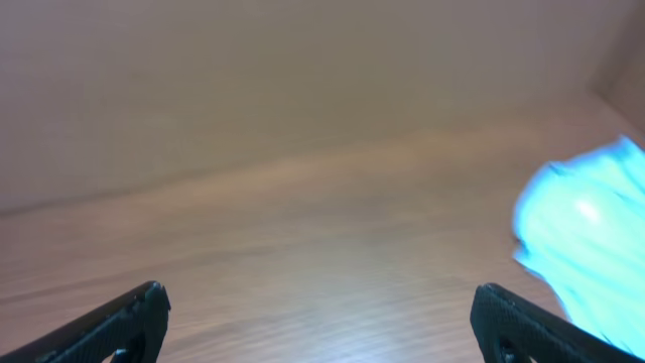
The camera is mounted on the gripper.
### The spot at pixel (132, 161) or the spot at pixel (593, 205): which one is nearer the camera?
the spot at pixel (593, 205)

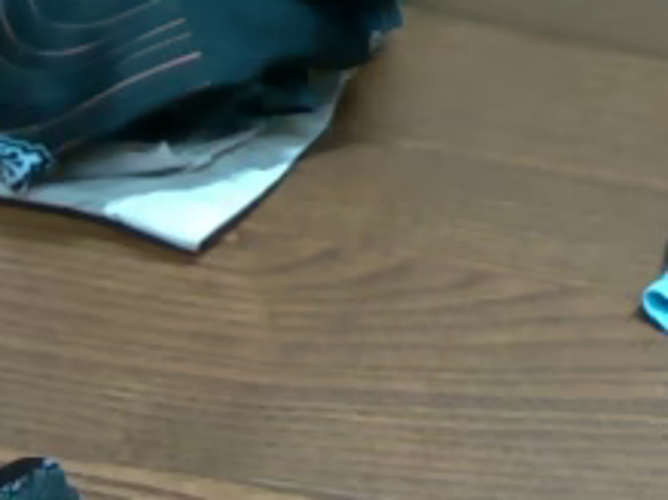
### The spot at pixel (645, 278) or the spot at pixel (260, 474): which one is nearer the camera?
the spot at pixel (260, 474)

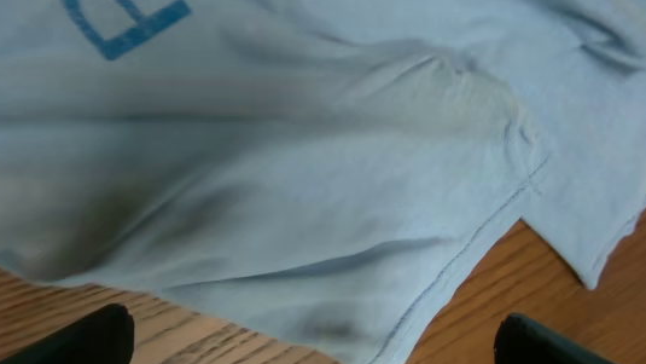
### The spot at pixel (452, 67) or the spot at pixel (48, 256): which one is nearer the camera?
the spot at pixel (48, 256)

